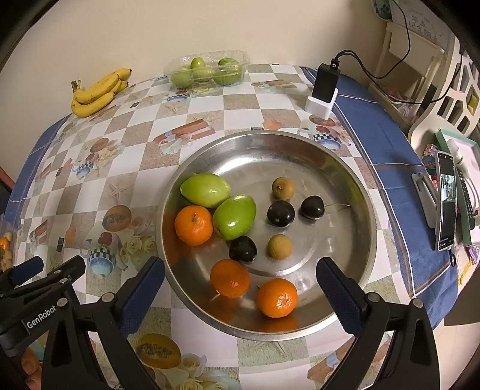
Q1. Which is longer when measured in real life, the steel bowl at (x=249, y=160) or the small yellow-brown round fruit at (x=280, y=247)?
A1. the steel bowl

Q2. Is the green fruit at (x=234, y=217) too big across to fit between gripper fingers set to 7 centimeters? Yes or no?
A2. no

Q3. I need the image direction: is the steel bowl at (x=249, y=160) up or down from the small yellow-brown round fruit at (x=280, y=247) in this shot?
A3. up

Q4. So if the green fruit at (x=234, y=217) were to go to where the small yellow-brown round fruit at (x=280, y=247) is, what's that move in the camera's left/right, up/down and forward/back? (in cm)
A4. right 4.5 centimeters, down 2.9 centimeters, forward 0.1 centimeters

